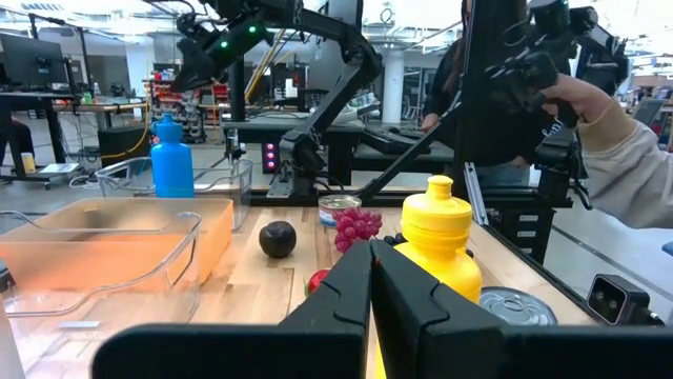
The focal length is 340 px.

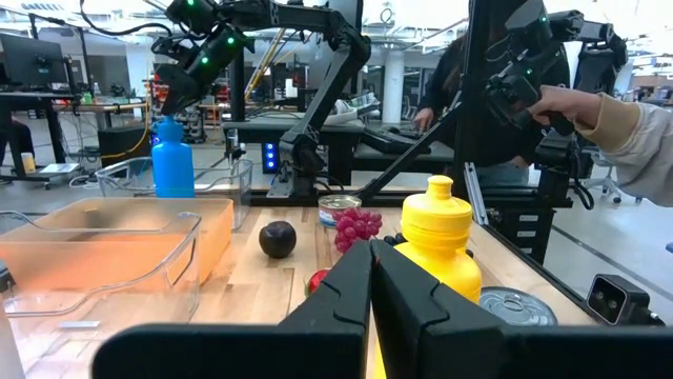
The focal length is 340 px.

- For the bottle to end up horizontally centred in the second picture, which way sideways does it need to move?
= right
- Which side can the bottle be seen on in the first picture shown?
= left
